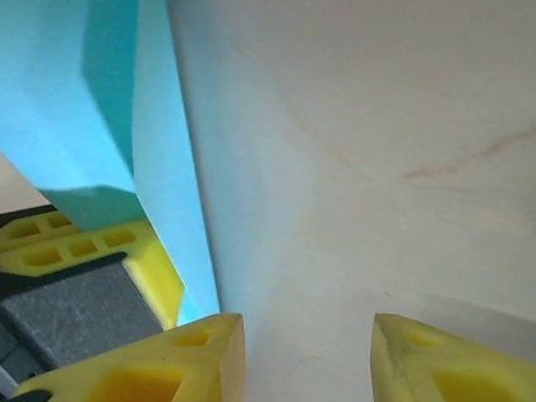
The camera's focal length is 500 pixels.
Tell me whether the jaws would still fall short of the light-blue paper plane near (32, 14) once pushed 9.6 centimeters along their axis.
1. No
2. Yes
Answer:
1
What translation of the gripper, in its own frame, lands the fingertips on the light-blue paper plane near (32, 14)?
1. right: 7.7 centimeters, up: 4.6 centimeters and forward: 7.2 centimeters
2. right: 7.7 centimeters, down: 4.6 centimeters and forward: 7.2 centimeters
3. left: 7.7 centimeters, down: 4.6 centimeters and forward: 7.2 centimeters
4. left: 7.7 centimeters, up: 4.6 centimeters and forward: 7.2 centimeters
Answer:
4
